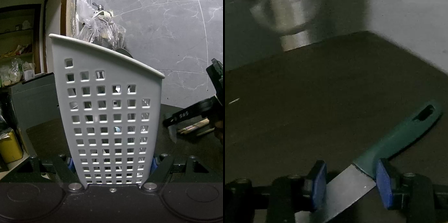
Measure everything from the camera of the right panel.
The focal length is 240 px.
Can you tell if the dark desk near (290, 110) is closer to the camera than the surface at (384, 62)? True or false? true
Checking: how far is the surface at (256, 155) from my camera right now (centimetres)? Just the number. 20.2
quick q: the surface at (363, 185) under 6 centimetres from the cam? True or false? false
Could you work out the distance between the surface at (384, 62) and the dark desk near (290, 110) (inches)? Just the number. 5.4
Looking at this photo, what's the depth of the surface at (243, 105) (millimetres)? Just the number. 278
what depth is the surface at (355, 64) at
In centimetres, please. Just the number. 31.1
